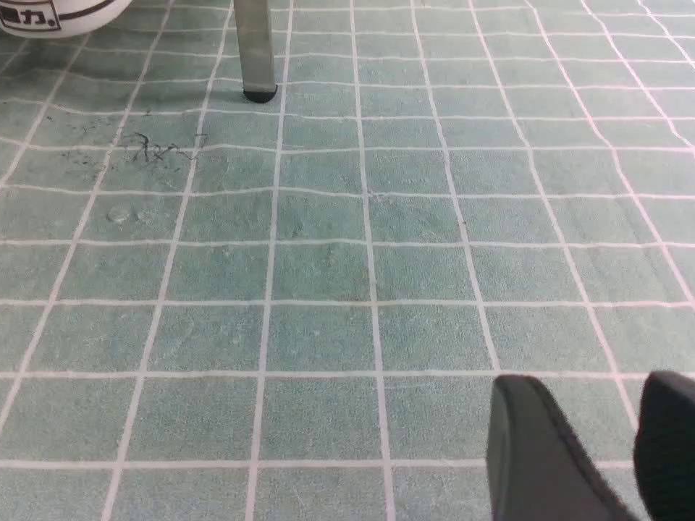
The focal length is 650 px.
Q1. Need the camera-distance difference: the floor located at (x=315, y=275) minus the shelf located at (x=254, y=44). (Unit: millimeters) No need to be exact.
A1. Approximately -84 mm.

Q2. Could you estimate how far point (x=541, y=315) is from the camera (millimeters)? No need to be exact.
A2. 298 mm, roughly.

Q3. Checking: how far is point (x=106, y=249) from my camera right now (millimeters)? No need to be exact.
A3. Approximately 316 mm.

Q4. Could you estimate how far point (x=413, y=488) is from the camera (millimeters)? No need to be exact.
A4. 234 mm.

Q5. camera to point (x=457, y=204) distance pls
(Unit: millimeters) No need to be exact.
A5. It's 354 mm away.

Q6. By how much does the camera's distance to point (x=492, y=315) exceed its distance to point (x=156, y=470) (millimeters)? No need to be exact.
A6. Point (x=492, y=315) is farther by 63 mm.

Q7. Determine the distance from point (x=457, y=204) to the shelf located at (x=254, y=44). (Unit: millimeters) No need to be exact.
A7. approx 157 mm

